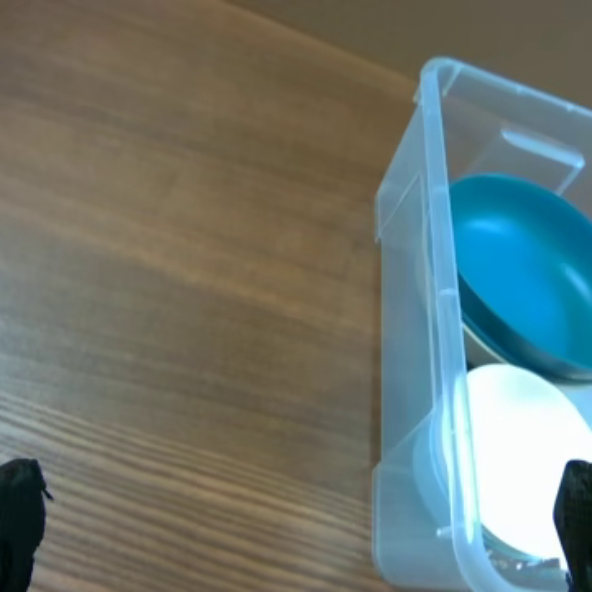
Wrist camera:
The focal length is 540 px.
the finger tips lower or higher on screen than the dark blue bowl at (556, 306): lower
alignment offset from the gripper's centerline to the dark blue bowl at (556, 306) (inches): right: 9, down: 6
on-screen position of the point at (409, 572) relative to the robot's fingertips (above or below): below
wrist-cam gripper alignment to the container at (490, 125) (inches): right: 6, up: 0
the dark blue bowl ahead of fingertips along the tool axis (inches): 14
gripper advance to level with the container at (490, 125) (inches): 16
